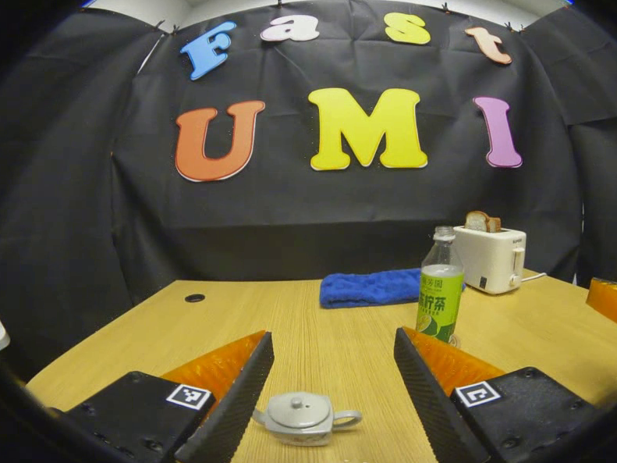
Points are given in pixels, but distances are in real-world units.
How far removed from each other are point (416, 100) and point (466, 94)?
20.6 centimetres

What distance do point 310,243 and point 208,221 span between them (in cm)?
29.8

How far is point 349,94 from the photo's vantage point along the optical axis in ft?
2.04

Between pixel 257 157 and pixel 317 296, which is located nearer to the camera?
pixel 317 296

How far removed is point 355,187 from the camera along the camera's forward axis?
0.63 meters

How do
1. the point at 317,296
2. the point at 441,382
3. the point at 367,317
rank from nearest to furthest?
the point at 441,382
the point at 367,317
the point at 317,296

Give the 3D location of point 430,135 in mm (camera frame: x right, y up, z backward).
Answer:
(346, 318, -607)

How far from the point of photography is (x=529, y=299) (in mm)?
354

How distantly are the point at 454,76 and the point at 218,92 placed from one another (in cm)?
80.0

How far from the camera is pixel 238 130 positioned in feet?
2.18

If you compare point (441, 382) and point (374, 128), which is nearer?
point (441, 382)

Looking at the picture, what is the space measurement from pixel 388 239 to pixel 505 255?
0.31m

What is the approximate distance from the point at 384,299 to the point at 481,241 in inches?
10.07

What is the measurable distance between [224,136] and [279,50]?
0.42 m

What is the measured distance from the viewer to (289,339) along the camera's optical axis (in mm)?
370

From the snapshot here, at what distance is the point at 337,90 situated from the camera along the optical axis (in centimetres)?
62.6

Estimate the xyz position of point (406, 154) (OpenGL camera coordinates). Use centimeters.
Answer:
(26.5, 24.0, -61.6)

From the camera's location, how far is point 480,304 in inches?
15.41

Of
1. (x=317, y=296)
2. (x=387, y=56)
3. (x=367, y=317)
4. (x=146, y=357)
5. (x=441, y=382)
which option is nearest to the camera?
(x=441, y=382)

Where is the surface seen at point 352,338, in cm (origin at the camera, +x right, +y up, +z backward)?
(6.7, -19.3, -36.0)

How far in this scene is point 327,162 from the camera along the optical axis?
0.64 m

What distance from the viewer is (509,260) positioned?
38.6 centimetres
